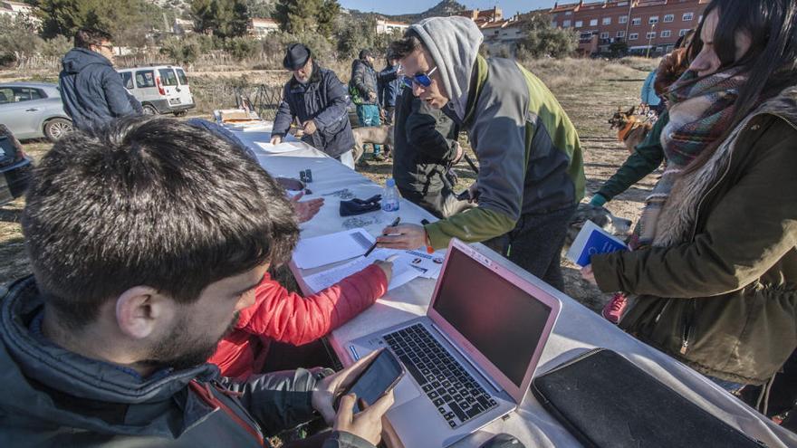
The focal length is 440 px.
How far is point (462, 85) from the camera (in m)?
1.23
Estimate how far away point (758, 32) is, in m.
0.87
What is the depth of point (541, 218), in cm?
146.4
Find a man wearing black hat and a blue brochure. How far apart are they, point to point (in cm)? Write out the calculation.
Man wearing black hat: at (315, 107), depth ~ 291.4 cm
Blue brochure: at (592, 244), depth ~ 118.6 cm
Offset in the image plane ~ 134.8 cm
Depth offset = 291.4 - 118.6 = 172.8 cm
Distance = sqrt(offset in the image plane**2 + depth offset**2) = sqrt(134.8**2 + 172.8**2) = 219.2 cm
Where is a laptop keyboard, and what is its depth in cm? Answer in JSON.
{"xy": [439, 376], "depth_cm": 90.8}
